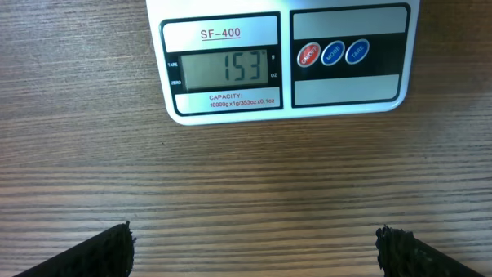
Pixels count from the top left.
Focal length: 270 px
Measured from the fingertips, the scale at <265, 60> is 4.1 inches away.
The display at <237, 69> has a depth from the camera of 6.2 inches.
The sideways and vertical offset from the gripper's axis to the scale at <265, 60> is 0.1 inches to the right and 2.0 inches up.
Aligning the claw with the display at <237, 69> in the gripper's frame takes 0.6 inches to the left and 1.8 inches up.
